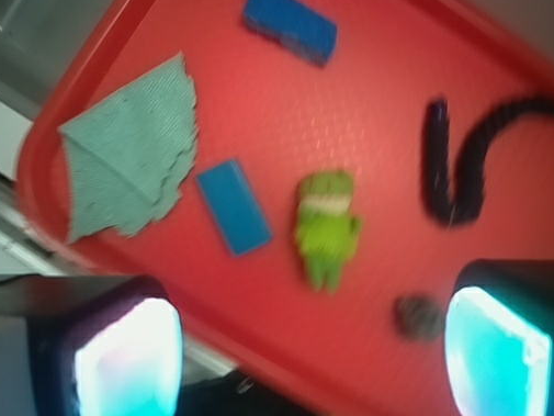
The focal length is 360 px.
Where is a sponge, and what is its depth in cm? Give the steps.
Location: (289, 21)
Edge pixels: (247, 0), (334, 48)
Apparent span = sqrt((334 - 247)**2 + (48 - 0)**2) = 99 px
True span ~ 7.8 cm
Depth = focal length * true span / apparent span = 360 * 7.8 / 99 = 28.4 cm
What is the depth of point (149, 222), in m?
0.28
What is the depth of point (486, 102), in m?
0.30
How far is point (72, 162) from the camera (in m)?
0.28
